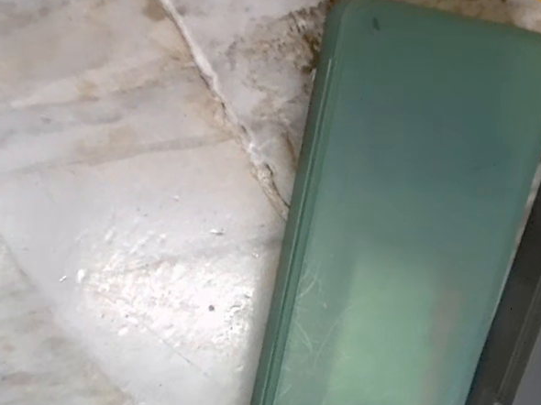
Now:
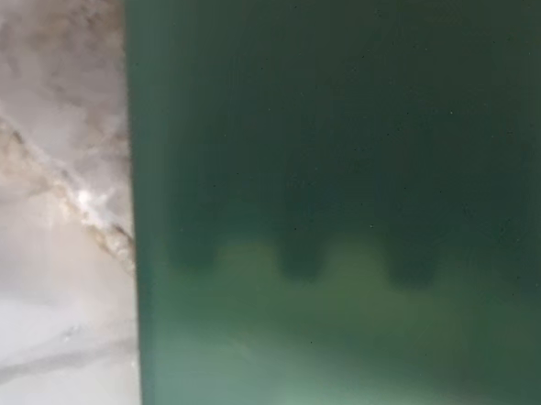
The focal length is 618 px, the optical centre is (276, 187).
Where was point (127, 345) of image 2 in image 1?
[256, 242]
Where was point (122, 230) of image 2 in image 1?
[268, 167]
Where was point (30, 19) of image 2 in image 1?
[248, 41]
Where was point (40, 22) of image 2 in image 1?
[253, 44]
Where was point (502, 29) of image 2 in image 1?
[493, 67]
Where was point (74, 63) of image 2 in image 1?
[266, 68]
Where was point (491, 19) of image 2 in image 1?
[489, 62]
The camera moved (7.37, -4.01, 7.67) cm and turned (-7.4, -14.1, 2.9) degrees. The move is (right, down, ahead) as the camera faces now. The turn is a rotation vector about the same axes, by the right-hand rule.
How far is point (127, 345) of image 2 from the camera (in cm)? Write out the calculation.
In image 1: (256, 242)
Lens distortion: small, but non-square pixels can throw off triangulation
Depth by eye ≈ 12.6 cm
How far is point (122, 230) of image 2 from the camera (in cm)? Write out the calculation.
In image 1: (268, 167)
Lens distortion: small
Without the rotation = (268, 167) rotated by (7.4, 14.1, -2.9) degrees = (421, 81)
Parallax in x = 421 − 122 = 299 px
Pixels from centre = 421 − 276 = 145 px
Depth = (focal length × move right − pixels from centre × move ahead) ÷ parallax = (618 × 7.37 − 145 × 7.67) ÷ 299 = (4554.66 − 1112.15) ÷ 299 = 3442.51 ÷ 299 = 11.5 cm
